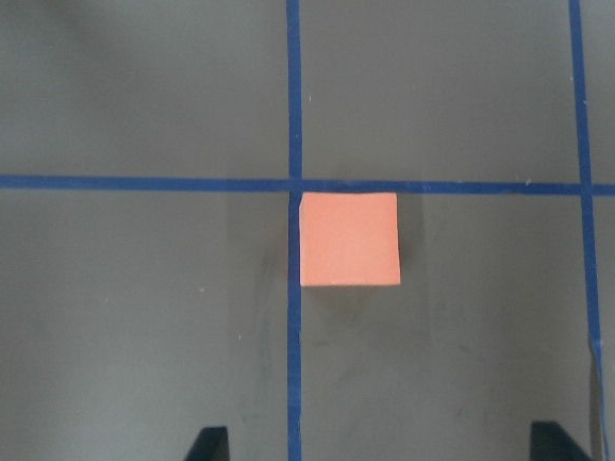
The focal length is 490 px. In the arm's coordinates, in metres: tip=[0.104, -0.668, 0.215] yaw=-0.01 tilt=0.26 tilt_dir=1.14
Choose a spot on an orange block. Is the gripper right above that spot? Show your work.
Orange block: at (348, 229)
Going straight down, the gripper lands at: (328, 373)
Error right in the image: about 0.011 m
Error up in the image: about 0.098 m
Image right, in the arm's axes = (cos(yaw), sin(yaw)) = (cos(-0.01), sin(-0.01)) = (1.000, -0.010)
Image up, in the arm's axes = (-sin(yaw), cos(yaw)) = (0.010, 1.000)
Move = error right * image right + error up * image up = 0.011 * (1.000, -0.010) + 0.098 * (0.010, 1.000) = (0.012, 0.098) m
Goal = tip + move = (0.104, -0.668) + (0.012, 0.098) = (0.116, -0.570) m
Distance to move = sqrt(0.012^2 + 0.098^2) = 0.099 m
Lined up (within 0.02 m)? 0.099 >= 0.02, so no
